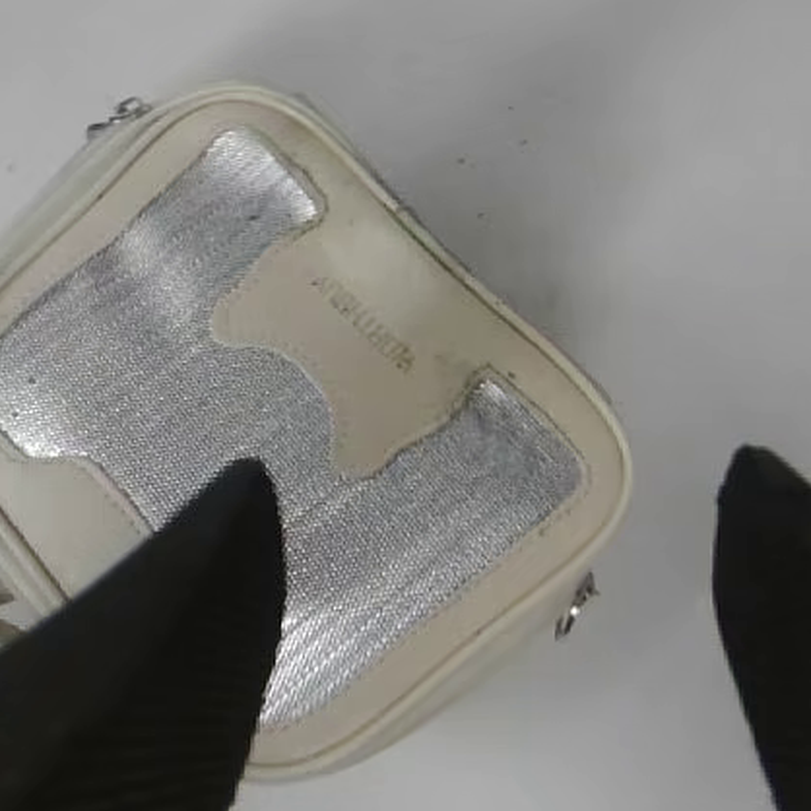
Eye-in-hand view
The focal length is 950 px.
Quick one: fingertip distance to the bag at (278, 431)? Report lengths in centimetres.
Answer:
About 14.4 centimetres.
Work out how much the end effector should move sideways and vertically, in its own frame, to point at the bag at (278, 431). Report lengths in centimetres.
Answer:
Left 5.7 centimetres / down 5.4 centimetres.
